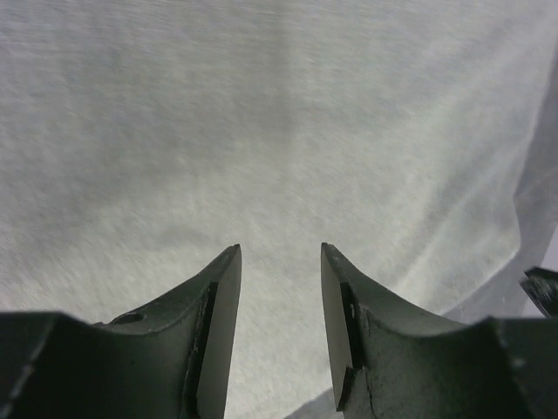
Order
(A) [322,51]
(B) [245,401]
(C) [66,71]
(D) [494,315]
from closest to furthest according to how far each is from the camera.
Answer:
(C) [66,71] < (A) [322,51] < (B) [245,401] < (D) [494,315]

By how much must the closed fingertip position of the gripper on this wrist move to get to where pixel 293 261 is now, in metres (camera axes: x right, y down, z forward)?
(0.008, 0.017, 0.091)

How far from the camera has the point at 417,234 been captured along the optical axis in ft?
1.037

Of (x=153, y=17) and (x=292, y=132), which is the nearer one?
(x=153, y=17)

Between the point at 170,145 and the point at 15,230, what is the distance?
0.074 meters

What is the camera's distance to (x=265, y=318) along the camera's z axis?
247 mm

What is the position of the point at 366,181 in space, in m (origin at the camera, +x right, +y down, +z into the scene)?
(0.061, -0.022, 0.251)

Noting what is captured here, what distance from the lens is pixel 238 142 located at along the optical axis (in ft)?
0.603

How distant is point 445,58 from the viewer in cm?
24.9

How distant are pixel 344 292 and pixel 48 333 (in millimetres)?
75

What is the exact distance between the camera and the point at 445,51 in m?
0.246

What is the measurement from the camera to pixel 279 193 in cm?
21.1

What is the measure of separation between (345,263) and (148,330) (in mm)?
79

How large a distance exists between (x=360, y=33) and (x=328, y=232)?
131mm

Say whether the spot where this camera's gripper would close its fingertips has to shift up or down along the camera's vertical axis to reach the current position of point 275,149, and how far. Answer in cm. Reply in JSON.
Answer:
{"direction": "up", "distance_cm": 5.4}

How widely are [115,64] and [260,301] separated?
16.6 cm

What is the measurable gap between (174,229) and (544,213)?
52.7cm

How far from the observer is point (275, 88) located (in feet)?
0.603

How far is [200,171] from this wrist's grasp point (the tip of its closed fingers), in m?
0.064

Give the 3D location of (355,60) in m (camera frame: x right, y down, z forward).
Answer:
(0.043, -0.091, 0.206)

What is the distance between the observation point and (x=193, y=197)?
0.596 feet

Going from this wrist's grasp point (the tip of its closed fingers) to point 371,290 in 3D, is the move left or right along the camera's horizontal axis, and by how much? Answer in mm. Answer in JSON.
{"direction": "right", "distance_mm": 27}

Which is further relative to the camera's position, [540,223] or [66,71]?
[540,223]

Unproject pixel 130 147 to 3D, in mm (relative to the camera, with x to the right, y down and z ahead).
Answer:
(-70, -29, 155)

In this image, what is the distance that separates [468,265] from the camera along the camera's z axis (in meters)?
0.406

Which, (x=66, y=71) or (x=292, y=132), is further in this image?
(x=292, y=132)

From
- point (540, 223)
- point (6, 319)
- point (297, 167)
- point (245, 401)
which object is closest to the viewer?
point (6, 319)
